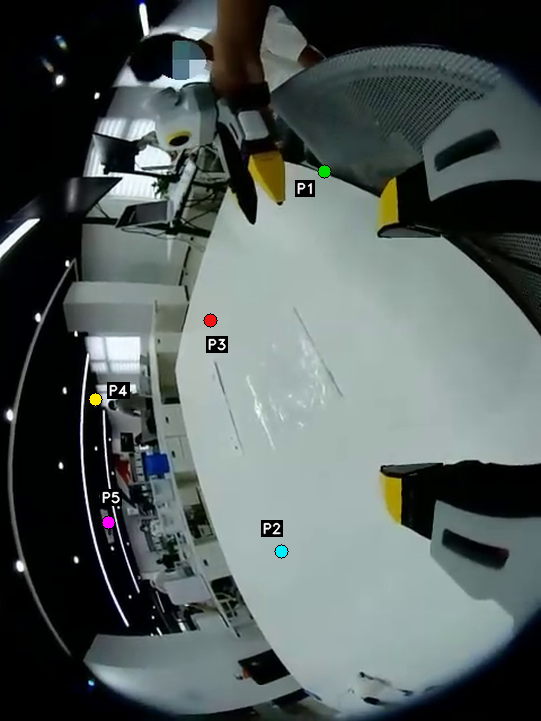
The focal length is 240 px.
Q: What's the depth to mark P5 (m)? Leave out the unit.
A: 3.409
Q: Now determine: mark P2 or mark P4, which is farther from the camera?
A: mark P4
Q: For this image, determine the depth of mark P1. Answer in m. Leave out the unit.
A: 0.312
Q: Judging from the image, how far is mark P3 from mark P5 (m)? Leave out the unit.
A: 5.891
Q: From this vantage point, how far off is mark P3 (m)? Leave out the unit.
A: 0.775
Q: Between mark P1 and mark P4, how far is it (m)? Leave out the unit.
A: 7.598
